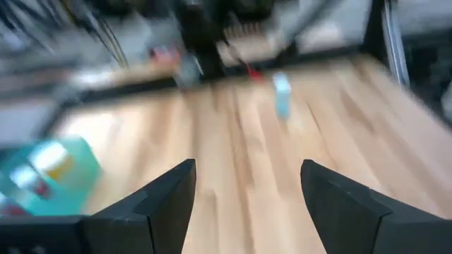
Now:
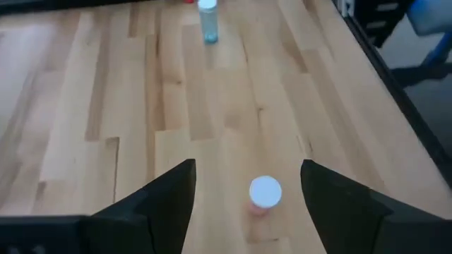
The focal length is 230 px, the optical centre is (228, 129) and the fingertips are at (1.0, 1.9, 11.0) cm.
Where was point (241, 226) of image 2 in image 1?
out of view
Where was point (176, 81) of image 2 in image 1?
[259, 148]
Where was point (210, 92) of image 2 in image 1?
[290, 156]
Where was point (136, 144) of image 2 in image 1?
[231, 201]
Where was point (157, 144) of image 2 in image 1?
[250, 199]
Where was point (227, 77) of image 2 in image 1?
[303, 143]
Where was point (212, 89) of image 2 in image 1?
[291, 154]
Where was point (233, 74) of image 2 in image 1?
[309, 140]
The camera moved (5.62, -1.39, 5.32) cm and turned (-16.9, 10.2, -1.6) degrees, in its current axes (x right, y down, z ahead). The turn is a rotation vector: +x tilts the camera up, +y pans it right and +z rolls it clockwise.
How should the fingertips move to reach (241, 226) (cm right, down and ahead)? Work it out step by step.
Same point in image 1: out of view, so can't triangulate
Depth by eye ~ 23.1 cm
Right of the camera ~ 1.3 cm
Down from the camera ~ 9.9 cm
From the fingertips = (right, down, depth) - fingertips = (1.3, 9.9, 23.1) - (1.0, 1.9, 11.0) = (0.3, 8.0, 12.1) cm
Between the fingers? no
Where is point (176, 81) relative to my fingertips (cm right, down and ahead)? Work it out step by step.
Same point in image 1: (259, 148)
Lens distortion: small
Corrected for the turn = (259, 148) rotated by (16.9, -10.2, 1.6) degrees = (218, 80)
Shift in x = 218 - 176 = 42 px
Pixels from centre = 218 - 228 = -10 px
Depth = (focal length * move right - pixels from centre * move ahead) / shift = (230 * 5.62 - (-10) * 5.32) / 42 = (1292.6 - (-53.2)) / 42 = 1345.8 / 42 = 32.0 cm
Right of the camera = (x - centre x) * depth / focal length = (176 - 228) * 32.0 / 230 = -7.2 cm
Down from the camera = (y - centre y) * depth / focal length = (81 - 129) * 32.0 / 230 = -6.7 cm
From the fingertips = (right, down, depth) - fingertips = (-7.2, -6.7, 32.0) - (1.0, 1.9, 11.0) = (-8.2, -8.6, 21.0) cm
Between the fingers? no
